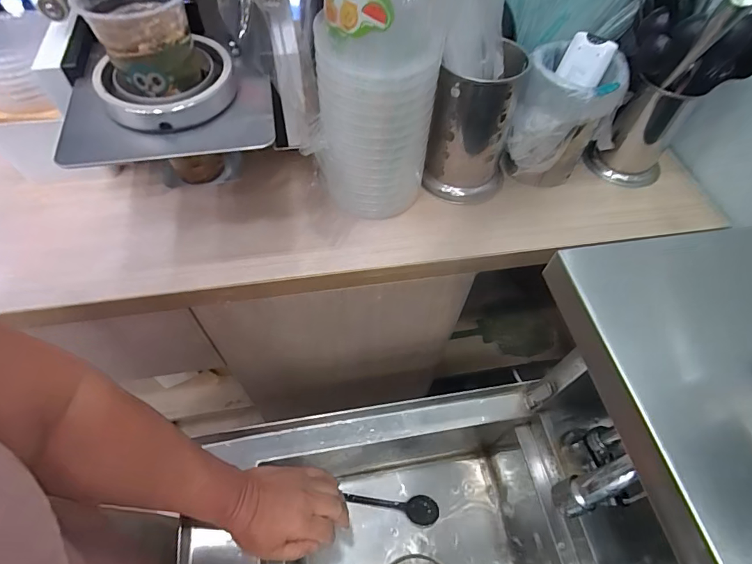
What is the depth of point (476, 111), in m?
0.472
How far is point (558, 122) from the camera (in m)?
0.503
